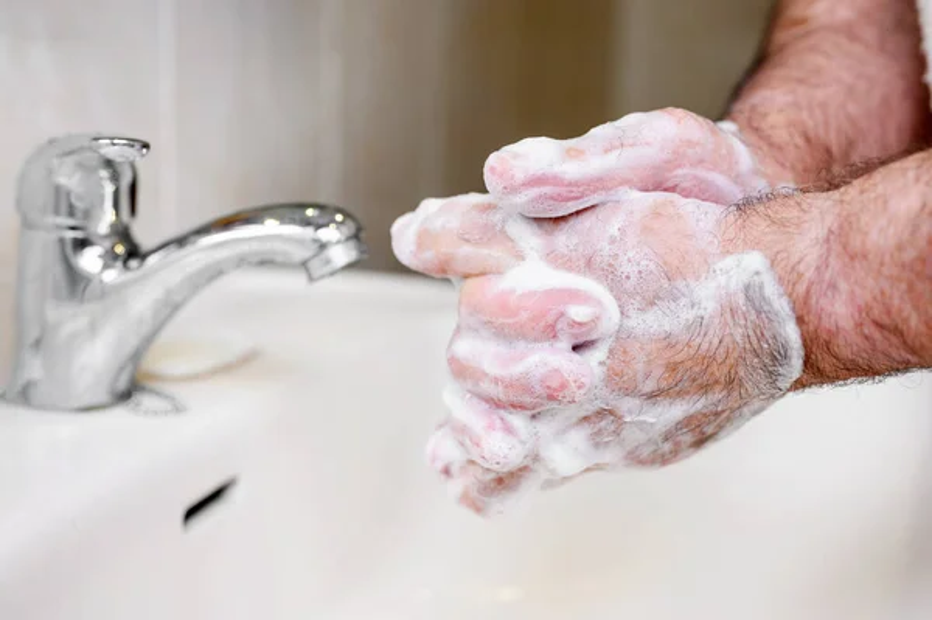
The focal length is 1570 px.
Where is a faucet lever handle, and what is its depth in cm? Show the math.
Pixel: (81, 184)
Endpoints: (17, 204), (148, 151)
Size in pixels = √((148 − 17)² + (204 − 151)²) = 141 px
Actual size ≈ 6.5 cm
Distance from the camera = focal length × actual size / size in pixels = 1570 × 6.5 / 141 = 72.4 cm
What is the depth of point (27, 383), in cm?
75.0
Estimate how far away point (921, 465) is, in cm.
89.7
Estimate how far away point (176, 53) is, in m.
0.930
